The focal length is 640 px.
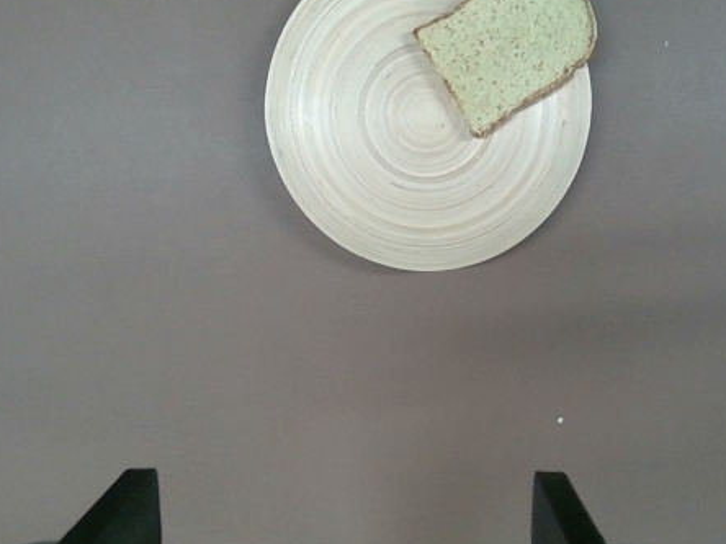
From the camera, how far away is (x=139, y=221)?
25.58 inches

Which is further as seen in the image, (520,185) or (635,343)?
(635,343)

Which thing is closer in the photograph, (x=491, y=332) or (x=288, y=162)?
(x=288, y=162)

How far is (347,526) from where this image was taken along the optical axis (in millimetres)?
692

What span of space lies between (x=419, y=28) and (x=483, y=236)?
205 mm

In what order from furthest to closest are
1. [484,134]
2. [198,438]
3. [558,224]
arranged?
[198,438] > [558,224] > [484,134]

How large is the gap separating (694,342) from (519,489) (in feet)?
0.794

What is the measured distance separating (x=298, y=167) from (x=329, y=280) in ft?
0.394

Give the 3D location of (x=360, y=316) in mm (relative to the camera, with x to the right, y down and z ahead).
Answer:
(-2, 46, 659)

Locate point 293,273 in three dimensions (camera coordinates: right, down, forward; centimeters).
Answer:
(-7.1, 0.2, 65.5)

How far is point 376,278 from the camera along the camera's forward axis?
2.145 feet

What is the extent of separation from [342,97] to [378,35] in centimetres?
6.7

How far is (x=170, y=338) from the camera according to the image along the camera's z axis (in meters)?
0.667

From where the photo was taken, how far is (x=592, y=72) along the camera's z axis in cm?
61.6

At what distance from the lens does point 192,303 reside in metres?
0.661

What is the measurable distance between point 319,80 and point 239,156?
4.36 inches

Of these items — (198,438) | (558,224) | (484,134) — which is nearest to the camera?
(484,134)

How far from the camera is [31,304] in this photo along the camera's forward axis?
0.666 meters

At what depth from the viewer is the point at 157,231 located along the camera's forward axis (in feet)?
2.135

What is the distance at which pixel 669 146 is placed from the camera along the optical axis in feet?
2.039

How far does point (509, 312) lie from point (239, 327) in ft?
0.919

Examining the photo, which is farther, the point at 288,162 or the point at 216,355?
the point at 216,355

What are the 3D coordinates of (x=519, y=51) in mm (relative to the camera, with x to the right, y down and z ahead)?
(142, -201, 569)
